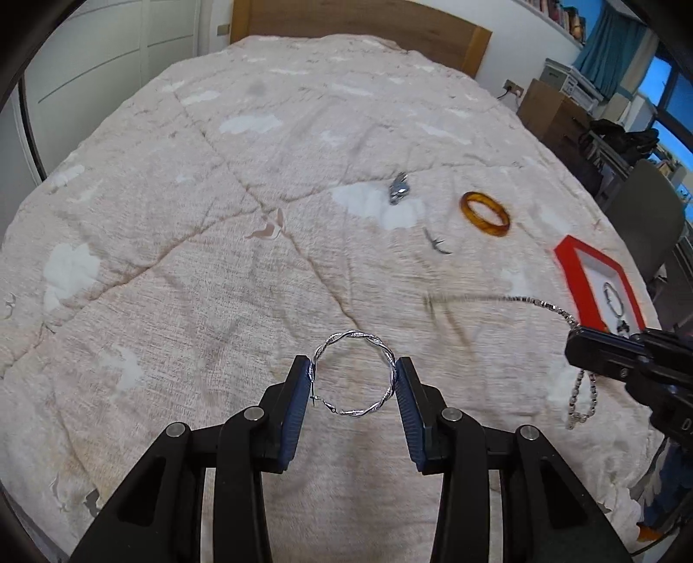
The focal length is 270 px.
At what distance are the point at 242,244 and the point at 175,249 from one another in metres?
0.064

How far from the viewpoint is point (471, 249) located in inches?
10.29

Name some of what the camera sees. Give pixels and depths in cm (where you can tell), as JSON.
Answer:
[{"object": "chair", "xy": [645, 225]}, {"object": "pinkish quilt", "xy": [216, 259], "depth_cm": 19.1}, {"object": "chain", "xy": [497, 299]}, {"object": "twisted silver hoop bracelet", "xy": [353, 374]}, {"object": "wooden headboard", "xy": [359, 21]}]

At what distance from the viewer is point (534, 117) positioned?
47.01 inches

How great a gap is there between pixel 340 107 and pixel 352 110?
0.077 ft

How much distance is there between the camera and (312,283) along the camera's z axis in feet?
0.663

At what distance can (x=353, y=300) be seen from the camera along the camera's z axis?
0.203 metres

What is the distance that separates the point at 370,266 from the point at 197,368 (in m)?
0.157

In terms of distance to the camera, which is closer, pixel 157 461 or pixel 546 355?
pixel 157 461

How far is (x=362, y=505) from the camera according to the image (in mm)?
134

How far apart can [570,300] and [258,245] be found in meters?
0.372

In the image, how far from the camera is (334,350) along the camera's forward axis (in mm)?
184

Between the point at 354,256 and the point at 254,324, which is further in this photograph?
the point at 354,256

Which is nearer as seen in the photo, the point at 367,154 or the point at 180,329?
the point at 180,329

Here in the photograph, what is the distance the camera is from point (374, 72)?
2.388 feet

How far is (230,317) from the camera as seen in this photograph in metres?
0.177

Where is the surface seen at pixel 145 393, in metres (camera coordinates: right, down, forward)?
(-0.147, 0.070, 0.138)

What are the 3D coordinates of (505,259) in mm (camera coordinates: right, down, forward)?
(175, -40, 267)
